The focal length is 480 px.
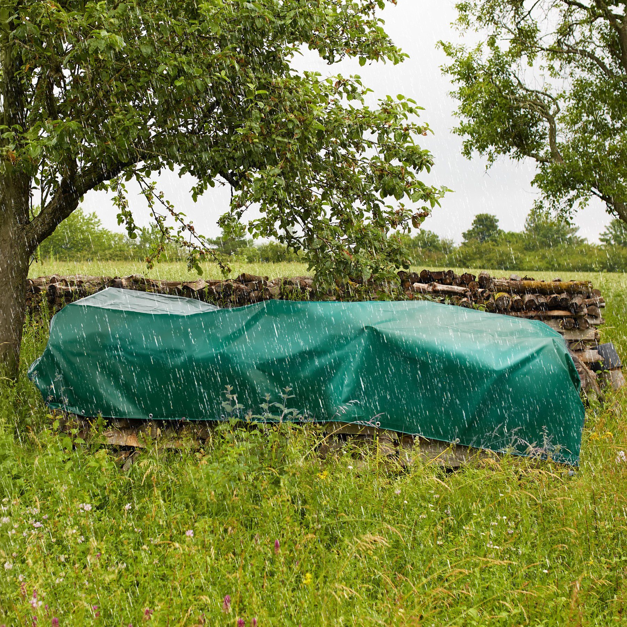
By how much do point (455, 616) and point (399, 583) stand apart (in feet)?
1.18

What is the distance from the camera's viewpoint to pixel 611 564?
125 inches

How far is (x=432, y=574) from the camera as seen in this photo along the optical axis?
9.44ft

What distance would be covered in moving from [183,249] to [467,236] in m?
68.1

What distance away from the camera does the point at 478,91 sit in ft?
54.7

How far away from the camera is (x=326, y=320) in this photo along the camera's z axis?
179 inches

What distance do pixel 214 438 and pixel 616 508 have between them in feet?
11.1

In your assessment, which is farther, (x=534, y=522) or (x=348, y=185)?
(x=348, y=185)

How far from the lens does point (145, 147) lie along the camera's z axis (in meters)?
5.69

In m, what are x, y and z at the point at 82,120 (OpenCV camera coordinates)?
(-2.42, -2.02, 5.05)

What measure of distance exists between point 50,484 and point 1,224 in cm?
391

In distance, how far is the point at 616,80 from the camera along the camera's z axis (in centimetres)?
1534

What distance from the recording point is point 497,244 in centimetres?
5778

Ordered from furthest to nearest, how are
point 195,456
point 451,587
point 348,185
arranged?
point 348,185
point 195,456
point 451,587

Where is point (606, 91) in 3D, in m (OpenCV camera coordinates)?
(9.35, -7.09, 15.44)

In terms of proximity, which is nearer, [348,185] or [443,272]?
[348,185]

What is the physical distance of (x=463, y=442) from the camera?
4.28 meters

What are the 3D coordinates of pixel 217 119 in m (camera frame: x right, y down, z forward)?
(-1.12, -2.26, 5.64)

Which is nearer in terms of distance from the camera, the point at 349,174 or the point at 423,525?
the point at 423,525

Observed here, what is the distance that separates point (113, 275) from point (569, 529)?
11.7 metres

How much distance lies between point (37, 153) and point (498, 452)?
189 inches

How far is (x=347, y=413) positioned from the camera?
13.8ft

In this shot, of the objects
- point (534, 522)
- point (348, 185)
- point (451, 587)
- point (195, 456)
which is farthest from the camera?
point (348, 185)
